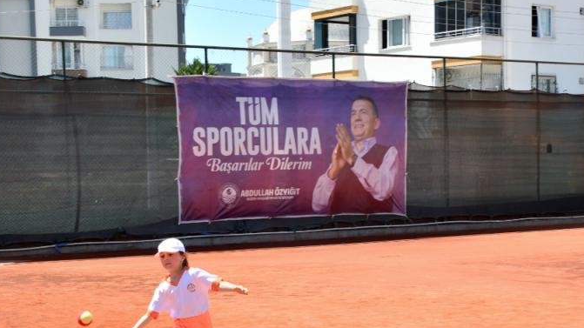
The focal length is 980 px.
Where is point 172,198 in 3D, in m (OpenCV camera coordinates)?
(-1.98, 0.58, 16.20)

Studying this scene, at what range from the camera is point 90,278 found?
1246 centimetres

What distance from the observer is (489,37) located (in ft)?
134

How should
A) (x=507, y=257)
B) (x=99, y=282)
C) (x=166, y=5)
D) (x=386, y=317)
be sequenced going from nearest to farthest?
(x=386, y=317), (x=99, y=282), (x=507, y=257), (x=166, y=5)

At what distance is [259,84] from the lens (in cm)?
1719

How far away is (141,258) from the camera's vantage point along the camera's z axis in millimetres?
14766

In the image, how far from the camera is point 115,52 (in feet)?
178

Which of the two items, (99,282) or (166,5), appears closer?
(99,282)

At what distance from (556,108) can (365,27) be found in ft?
87.9

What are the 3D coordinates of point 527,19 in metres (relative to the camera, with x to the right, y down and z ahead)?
(9.82, -6.00, 41.10)

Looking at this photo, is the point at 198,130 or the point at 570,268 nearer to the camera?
the point at 570,268

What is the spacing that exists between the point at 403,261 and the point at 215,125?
4.26 meters

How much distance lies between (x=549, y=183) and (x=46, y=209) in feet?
34.9

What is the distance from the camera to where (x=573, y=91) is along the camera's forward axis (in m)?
41.4

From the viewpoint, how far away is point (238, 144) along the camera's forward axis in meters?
16.9

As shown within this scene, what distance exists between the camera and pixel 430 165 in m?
19.0

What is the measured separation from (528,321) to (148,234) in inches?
319

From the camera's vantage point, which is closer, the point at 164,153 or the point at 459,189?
the point at 164,153

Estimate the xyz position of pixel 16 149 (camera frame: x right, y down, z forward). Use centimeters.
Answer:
(-418, -22, 1484)

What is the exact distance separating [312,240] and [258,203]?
4.15 feet

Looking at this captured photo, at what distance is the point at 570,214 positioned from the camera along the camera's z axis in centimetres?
2071

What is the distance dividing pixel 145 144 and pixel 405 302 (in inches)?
267

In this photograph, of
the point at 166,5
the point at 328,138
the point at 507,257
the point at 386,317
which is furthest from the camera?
the point at 166,5
